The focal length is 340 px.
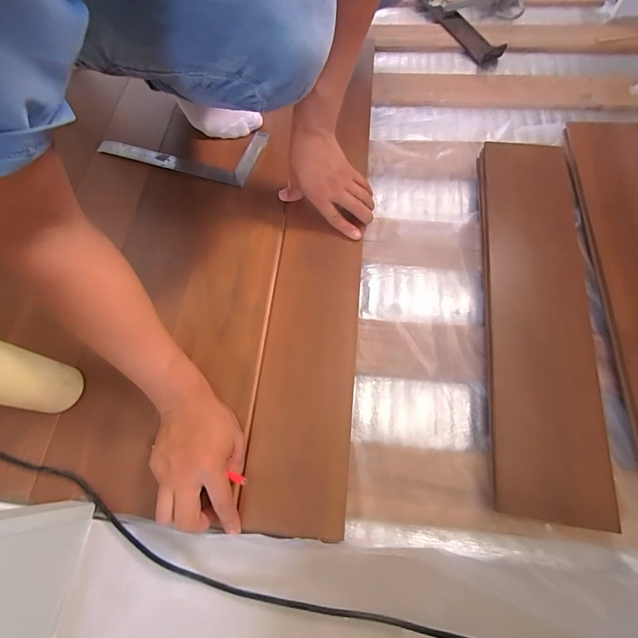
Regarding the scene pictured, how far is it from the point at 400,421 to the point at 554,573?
212 mm

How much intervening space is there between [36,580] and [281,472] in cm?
25.4

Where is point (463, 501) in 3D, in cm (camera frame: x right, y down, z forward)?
(17.0, 21.5, 40.2)

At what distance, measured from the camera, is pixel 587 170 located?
0.53m

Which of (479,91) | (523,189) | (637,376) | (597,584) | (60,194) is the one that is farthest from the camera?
(479,91)

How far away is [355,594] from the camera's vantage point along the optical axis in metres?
0.36

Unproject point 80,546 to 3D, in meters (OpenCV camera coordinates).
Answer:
(-0.265, 0.252, 0.383)

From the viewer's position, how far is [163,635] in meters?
0.35

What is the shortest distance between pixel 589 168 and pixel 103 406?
0.79 m

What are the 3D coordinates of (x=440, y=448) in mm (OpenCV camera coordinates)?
(149, 159, 421)

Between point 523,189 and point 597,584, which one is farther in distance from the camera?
point 523,189

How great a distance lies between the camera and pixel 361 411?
0.45m

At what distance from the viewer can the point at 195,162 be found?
60.5 cm

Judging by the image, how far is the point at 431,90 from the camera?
66.8 cm

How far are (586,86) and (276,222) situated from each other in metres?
0.66

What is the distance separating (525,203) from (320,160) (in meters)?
0.32

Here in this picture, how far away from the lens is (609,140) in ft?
1.76

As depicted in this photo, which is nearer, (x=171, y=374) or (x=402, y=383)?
(x=171, y=374)

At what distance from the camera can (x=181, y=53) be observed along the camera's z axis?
31.9cm

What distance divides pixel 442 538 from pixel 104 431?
0.43 metres

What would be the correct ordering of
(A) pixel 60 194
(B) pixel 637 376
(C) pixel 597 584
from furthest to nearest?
(B) pixel 637 376 > (C) pixel 597 584 > (A) pixel 60 194

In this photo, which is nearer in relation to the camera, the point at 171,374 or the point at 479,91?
the point at 171,374

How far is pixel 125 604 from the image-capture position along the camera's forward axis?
361 millimetres
